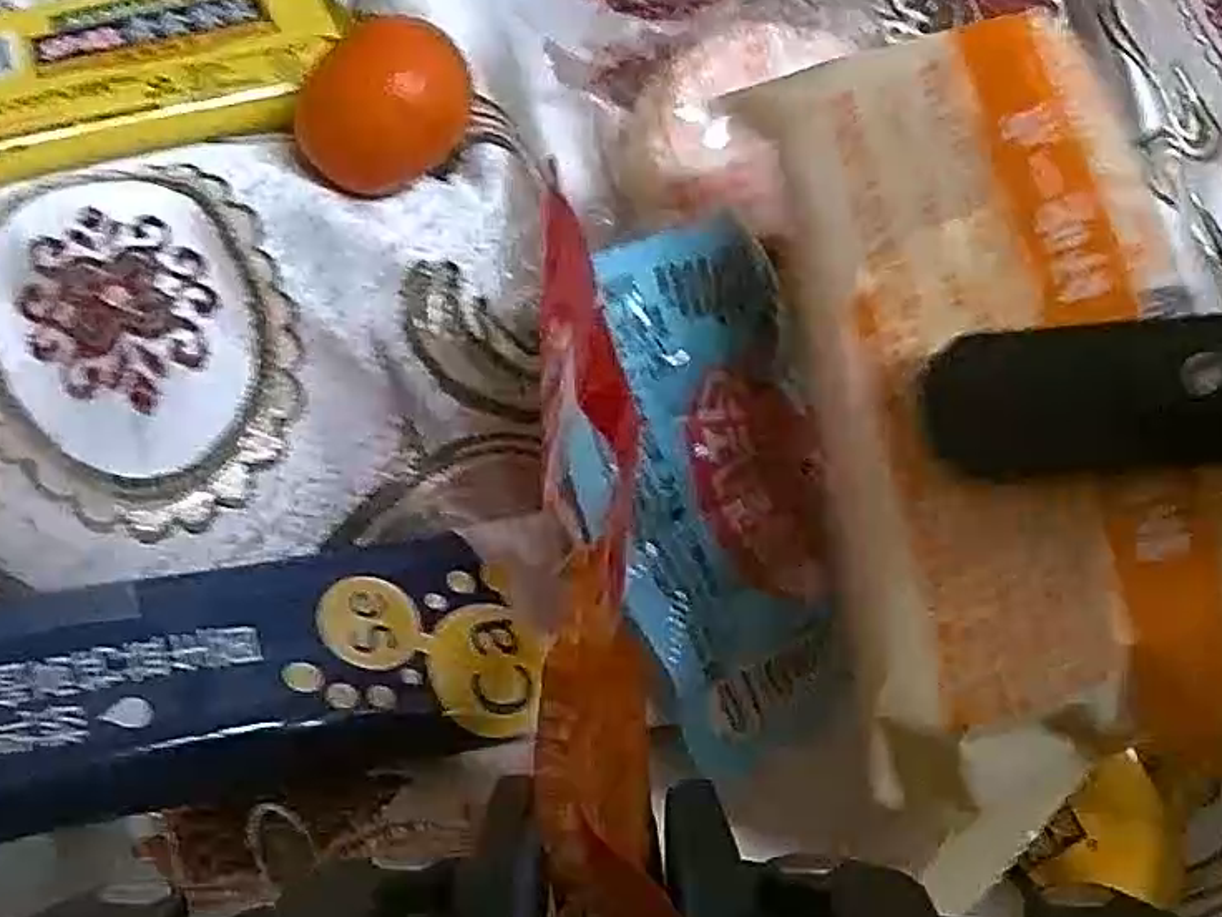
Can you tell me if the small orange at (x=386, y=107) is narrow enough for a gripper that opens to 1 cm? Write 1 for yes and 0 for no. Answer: 0
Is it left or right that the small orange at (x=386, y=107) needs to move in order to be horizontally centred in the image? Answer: Right
